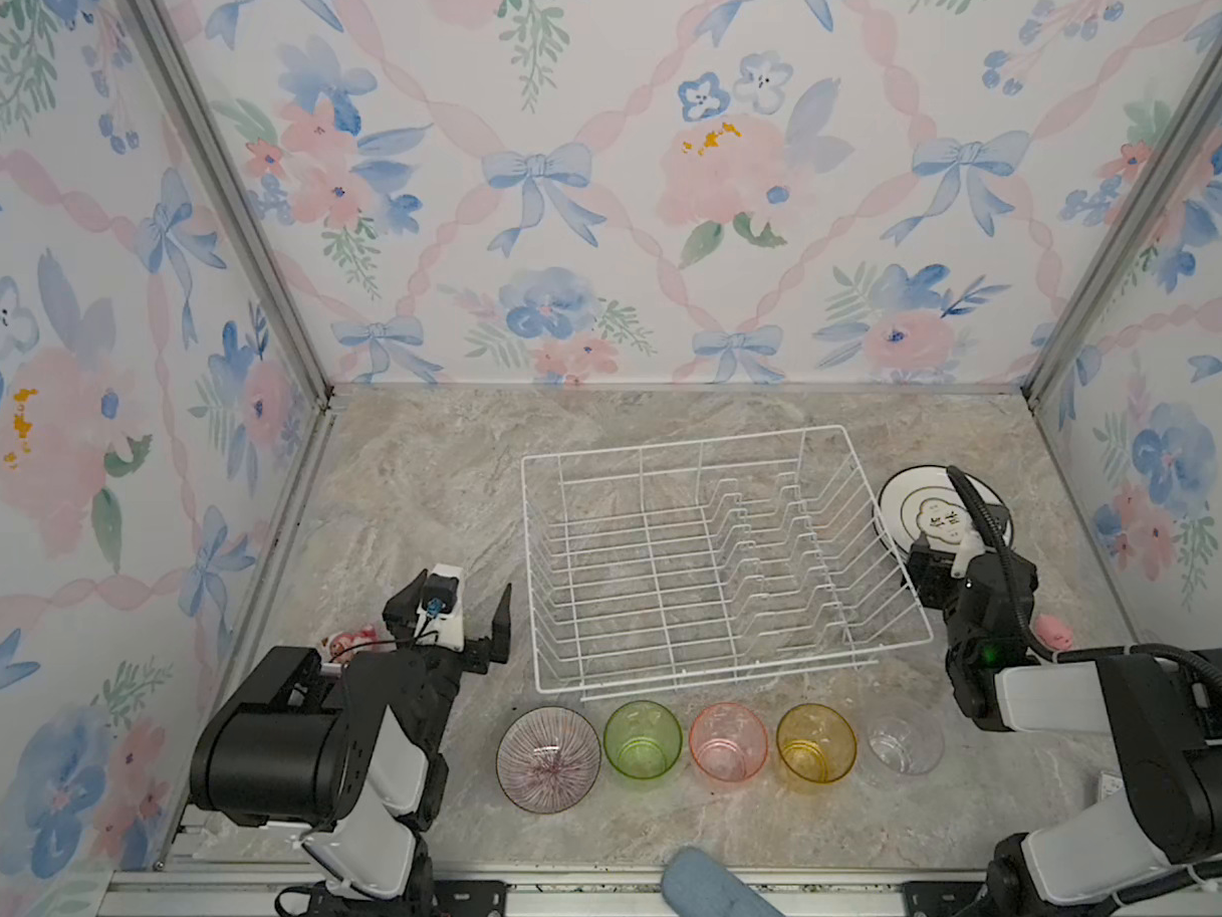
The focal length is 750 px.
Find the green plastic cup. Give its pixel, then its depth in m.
(644, 738), 0.863 m
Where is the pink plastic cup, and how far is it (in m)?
(729, 742), 0.863 m
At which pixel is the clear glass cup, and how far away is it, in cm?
(898, 745), 86.6 cm
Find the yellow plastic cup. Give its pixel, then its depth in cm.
(816, 743), 85.8 cm
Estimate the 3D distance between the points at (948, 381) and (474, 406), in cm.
79.2
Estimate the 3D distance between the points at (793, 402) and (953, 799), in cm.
61.8
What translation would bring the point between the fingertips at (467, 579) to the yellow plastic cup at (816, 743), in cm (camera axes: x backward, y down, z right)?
2.8, 18.4, 40.6
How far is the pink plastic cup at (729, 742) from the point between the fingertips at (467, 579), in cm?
35.9
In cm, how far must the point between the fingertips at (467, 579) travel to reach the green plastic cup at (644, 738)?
27.7
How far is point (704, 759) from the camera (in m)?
0.859
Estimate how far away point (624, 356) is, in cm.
121.7
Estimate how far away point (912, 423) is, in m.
1.191
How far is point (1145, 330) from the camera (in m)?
1.019
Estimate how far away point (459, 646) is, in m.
0.798
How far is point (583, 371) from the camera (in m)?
1.246
